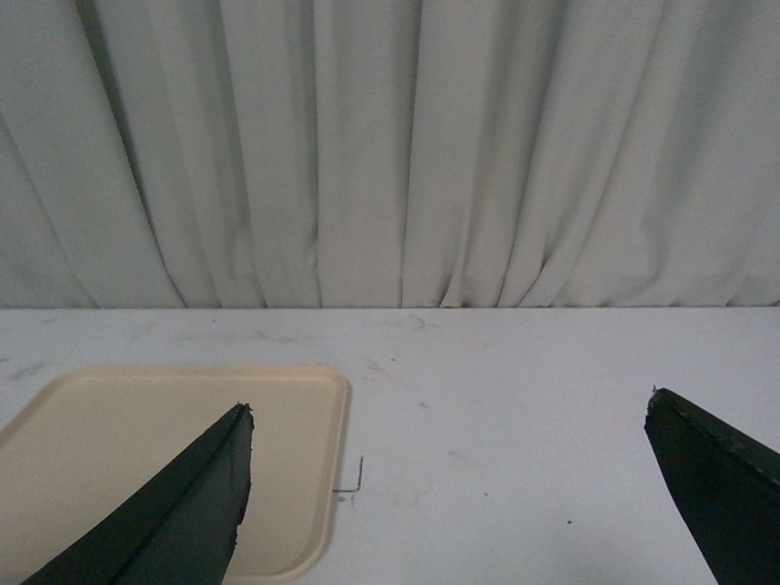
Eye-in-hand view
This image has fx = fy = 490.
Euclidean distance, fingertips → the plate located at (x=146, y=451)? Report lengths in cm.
41.1 centimeters
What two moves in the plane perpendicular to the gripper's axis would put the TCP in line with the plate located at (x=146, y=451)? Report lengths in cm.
left by 22.4 centimeters, then down by 26.1 centimeters
